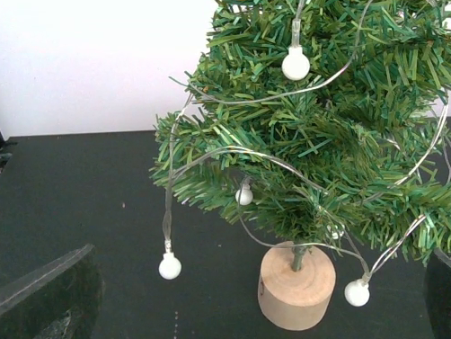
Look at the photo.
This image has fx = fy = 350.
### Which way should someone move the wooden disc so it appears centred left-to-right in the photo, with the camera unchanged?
left

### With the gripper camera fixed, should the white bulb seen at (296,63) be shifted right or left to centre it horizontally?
left

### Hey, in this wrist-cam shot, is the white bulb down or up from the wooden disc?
up

